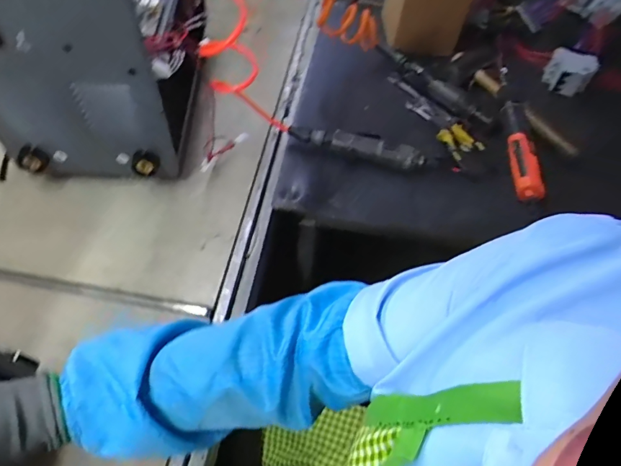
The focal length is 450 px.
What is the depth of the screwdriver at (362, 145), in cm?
74.0
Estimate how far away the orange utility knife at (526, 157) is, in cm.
71.6
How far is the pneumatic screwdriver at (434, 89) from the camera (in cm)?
82.0
